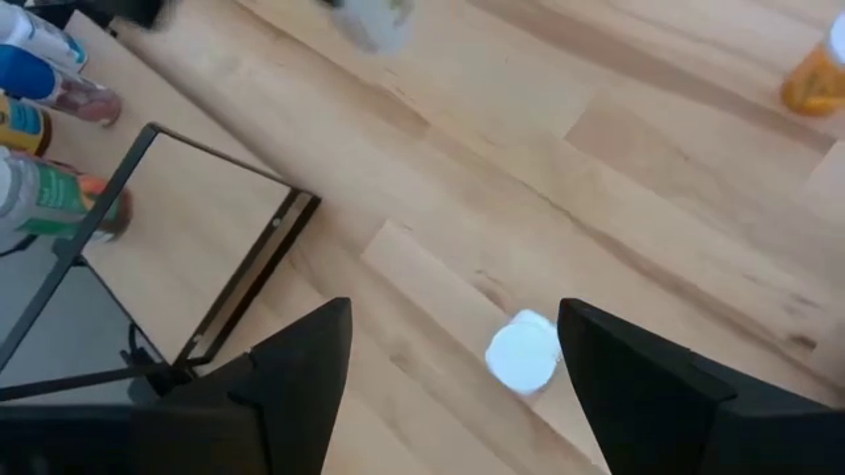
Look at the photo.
<question>Looking across the image horizontally, which side of the gripper fingers is the cap at (523,351) on?</question>
<answer>right</answer>
<question>To get to the cap at (523,351) in this view, which way must the orange bottle at (813,85) slide, left or right?</question>
<answer>left</answer>
<question>up or down in the image to move the gripper toward the cap at (523,351)?</question>
<answer>down</answer>
<question>Say whether the cap at (523,351) appears up or down from the orange bottle at (813,85) in the image.</question>
<answer>down</answer>
